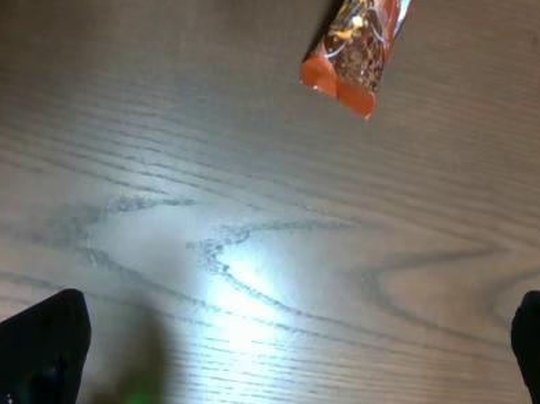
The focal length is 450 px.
Gripper needs to go left or right to reach the orange packet?
Answer: Right.
The orange packet: how far in front of the fingers, along the direction the hand points in m?
Answer: 0.179 m.
